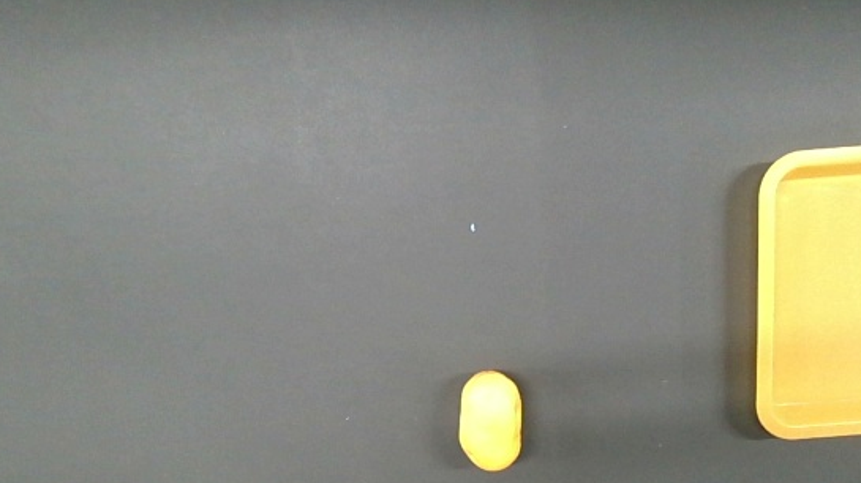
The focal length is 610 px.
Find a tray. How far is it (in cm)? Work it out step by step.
Location: (860, 221)
Opposite edges: (858, 147), (858, 433)
Apparent size = 433 - 147 = 286 px
True size ~ 26.3 cm
Depth = focal length * true size / apparent size = 610 * 26.3 / 286 = 56.1 cm
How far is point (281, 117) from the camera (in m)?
0.55
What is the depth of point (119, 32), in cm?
53.2
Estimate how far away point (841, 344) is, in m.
0.58
